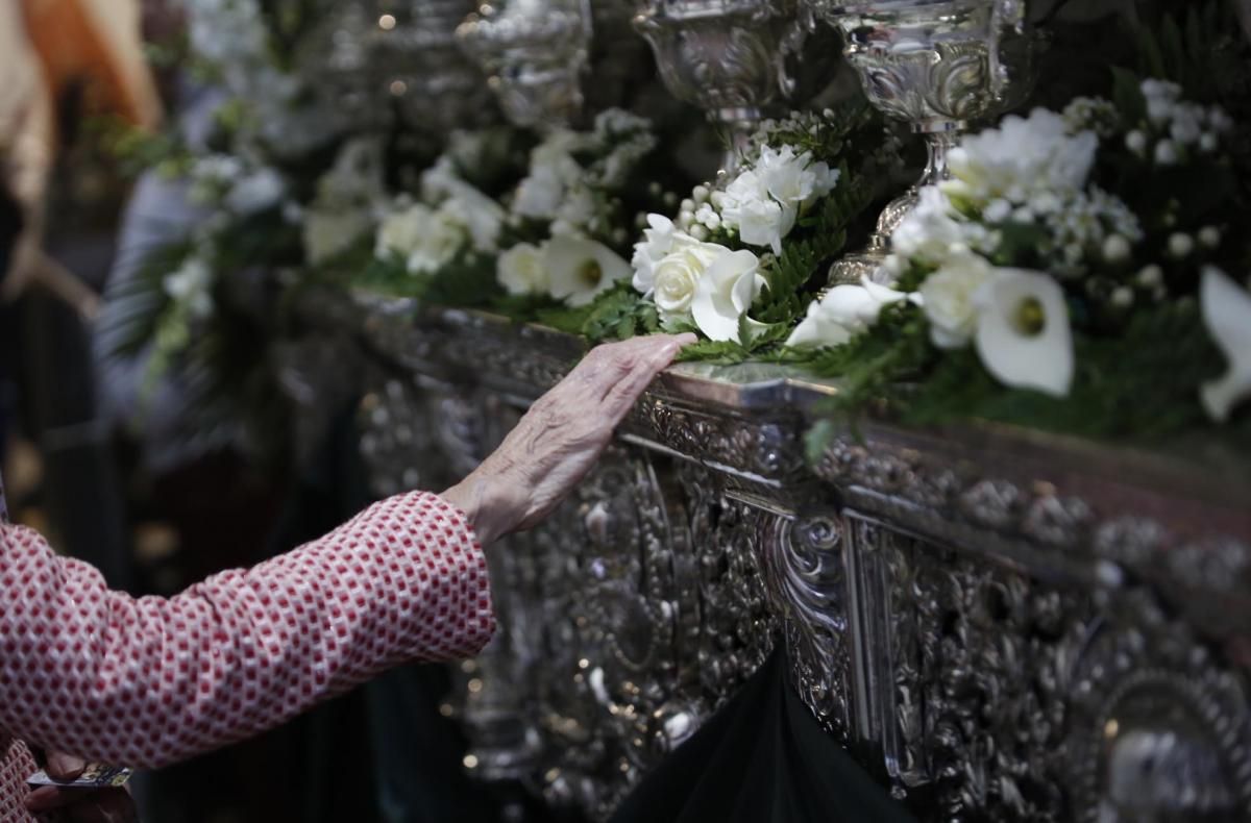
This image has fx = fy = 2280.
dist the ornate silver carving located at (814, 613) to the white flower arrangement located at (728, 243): 28.8 cm.
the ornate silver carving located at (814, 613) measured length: 16.1 cm.
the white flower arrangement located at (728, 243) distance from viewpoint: 171.1 cm.
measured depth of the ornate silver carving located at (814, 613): 163.3 cm.
